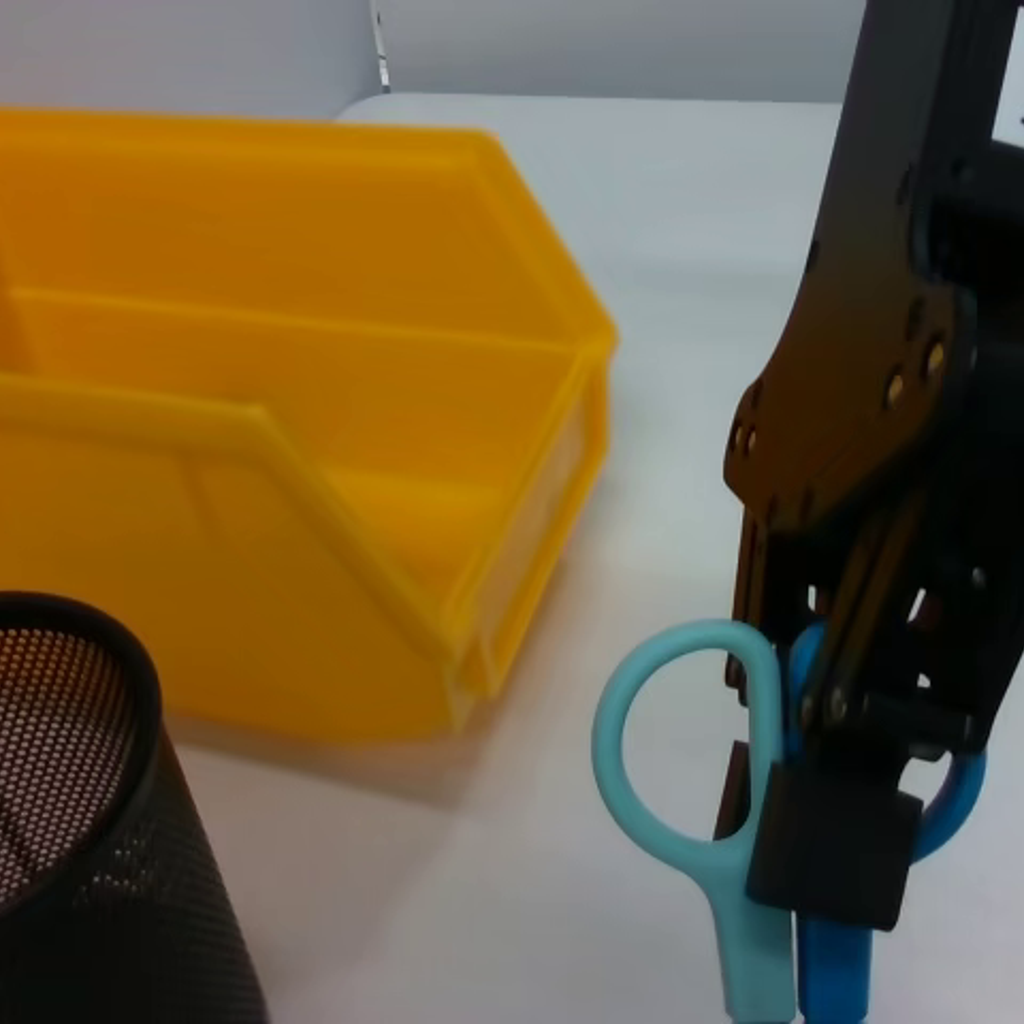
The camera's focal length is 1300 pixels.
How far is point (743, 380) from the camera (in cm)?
46.7
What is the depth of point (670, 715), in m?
0.35
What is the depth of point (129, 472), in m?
0.29
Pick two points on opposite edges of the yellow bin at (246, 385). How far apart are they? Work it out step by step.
Real span ≈ 17.2 cm
Edge pixels: (194, 716), (222, 122)
Span in the image = √((222 − 194)² + (716 − 122)²) = 595 px
